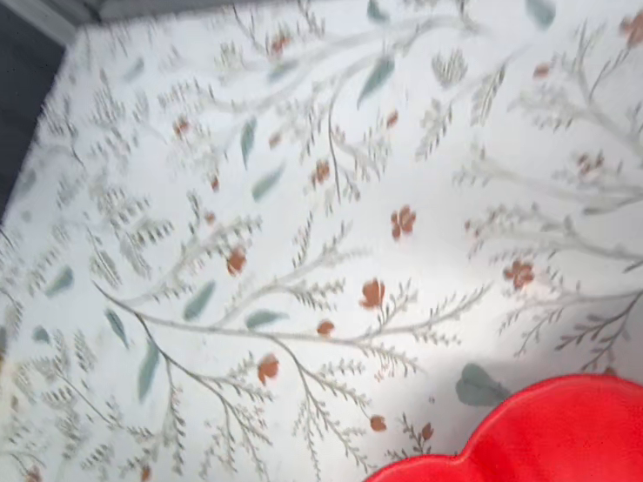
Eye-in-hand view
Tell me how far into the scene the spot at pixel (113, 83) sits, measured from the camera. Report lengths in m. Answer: 0.536 m.
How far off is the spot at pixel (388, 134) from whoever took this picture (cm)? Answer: 34.5 cm.
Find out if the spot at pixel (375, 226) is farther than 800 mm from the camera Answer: No.
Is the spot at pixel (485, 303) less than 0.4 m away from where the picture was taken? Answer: Yes.
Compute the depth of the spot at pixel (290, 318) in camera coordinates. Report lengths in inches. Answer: 13.4 in.
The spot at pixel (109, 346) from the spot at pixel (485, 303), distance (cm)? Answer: 26.9 cm.
